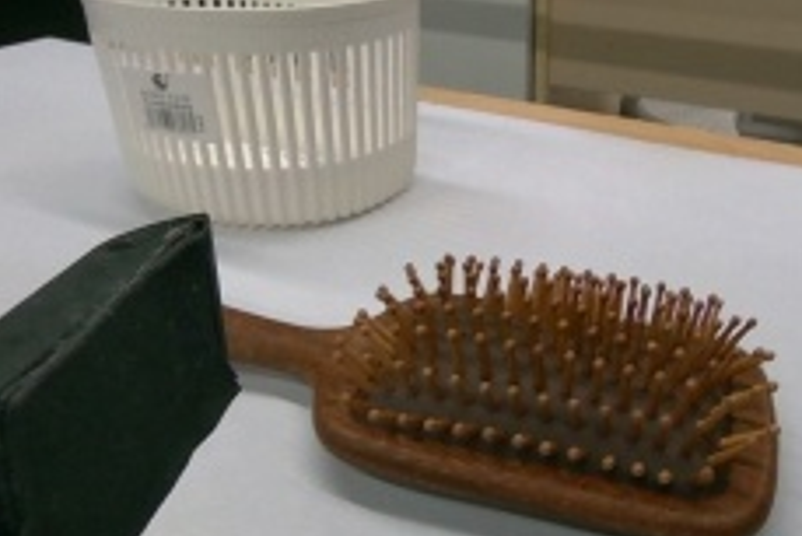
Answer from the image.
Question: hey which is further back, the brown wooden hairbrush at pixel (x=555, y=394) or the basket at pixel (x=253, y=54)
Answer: basket

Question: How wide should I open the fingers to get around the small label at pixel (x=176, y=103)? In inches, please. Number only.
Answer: 1

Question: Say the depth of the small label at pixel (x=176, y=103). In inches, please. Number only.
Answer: 13

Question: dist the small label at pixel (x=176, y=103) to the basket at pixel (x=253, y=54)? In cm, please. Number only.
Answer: 4

